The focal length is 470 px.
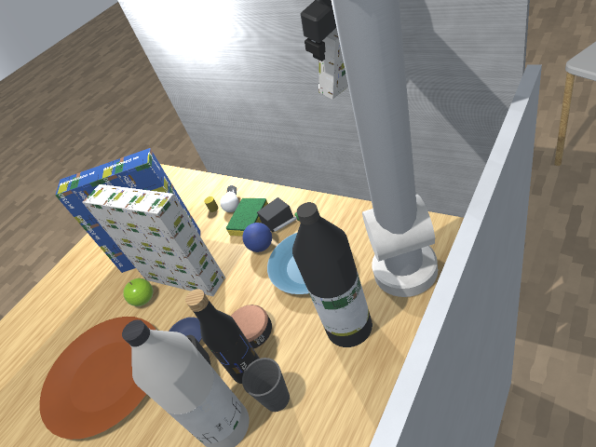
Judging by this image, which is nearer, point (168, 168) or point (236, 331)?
point (236, 331)

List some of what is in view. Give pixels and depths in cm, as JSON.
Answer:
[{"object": "bulb", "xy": [230, 199], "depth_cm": 117.3}, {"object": "cup", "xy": [264, 381], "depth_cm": 81.4}, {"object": "bottle", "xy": [222, 335], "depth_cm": 75.8}, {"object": "plate", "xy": [91, 383], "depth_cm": 94.7}]

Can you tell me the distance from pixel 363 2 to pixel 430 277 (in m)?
0.54

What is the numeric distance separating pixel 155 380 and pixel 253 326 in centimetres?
29.6

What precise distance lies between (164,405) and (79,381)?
0.40m

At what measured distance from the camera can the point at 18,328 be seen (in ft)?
3.68

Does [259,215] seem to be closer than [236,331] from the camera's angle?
No

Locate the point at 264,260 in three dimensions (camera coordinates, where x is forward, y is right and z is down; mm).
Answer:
(1057, -75, 83)

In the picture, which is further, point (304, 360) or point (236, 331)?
point (304, 360)

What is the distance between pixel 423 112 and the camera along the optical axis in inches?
41.16

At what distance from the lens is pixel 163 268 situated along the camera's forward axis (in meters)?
1.02

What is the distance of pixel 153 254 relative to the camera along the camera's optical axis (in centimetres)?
98.9

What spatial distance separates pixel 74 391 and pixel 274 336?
41.4 cm

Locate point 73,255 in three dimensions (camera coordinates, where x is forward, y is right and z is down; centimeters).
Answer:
(125.8, -59.4, 8.5)

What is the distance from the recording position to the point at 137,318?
1.02 metres

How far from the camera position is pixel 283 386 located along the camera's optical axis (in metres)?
0.77

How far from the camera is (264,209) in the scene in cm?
111.4

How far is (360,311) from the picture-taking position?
0.80 m
